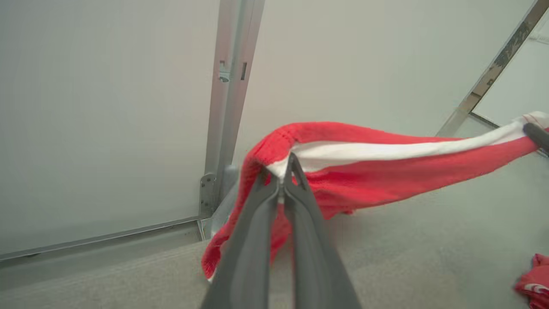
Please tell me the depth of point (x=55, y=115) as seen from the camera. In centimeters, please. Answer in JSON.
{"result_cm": 29.1}
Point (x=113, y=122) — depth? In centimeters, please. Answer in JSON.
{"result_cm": 32.9}
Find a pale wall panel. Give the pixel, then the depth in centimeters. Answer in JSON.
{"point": [107, 107], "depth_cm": 31.4}
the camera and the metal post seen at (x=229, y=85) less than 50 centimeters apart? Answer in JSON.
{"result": true}
